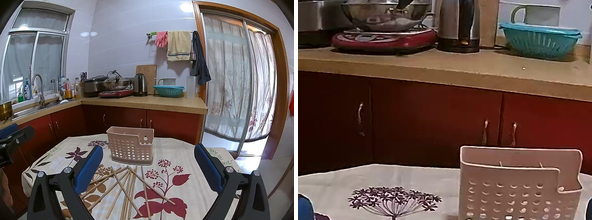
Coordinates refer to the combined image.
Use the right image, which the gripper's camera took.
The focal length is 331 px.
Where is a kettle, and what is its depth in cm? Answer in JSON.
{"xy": [459, 17], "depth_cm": 105.5}
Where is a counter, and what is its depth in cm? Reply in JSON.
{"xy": [452, 71], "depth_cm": 81.2}
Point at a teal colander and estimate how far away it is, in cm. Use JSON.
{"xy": [540, 38], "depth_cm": 102.0}
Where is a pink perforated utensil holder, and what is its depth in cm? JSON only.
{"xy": [518, 204], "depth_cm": 44.5}
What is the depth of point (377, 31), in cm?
105.1
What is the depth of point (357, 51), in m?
1.014
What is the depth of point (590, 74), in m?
0.872
